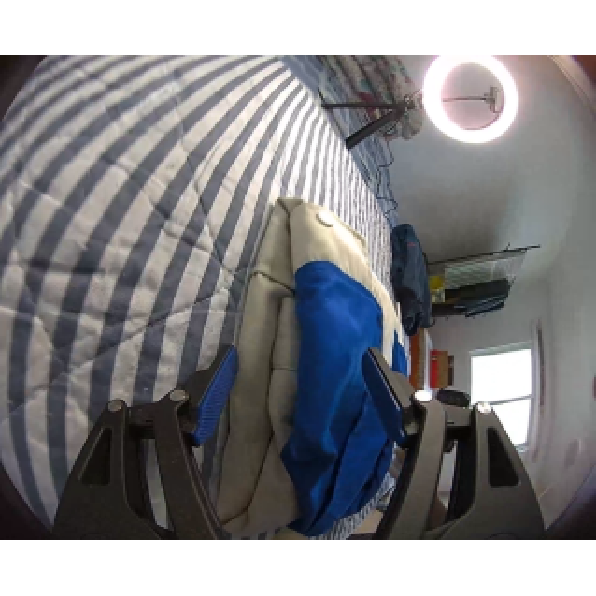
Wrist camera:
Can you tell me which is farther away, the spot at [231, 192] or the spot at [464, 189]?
spot at [464, 189]
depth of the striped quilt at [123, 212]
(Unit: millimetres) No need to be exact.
78
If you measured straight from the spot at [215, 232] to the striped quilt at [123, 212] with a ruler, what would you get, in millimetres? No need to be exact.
60
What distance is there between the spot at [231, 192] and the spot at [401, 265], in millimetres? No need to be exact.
489
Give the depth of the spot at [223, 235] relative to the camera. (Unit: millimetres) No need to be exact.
136
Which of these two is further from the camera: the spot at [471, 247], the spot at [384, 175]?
spot at [471, 247]
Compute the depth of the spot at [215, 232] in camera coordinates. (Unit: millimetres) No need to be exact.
130
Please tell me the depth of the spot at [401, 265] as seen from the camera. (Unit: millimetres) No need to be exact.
527
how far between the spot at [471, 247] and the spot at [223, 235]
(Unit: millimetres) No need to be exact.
2624
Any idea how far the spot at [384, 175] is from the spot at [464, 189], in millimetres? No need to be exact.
1143
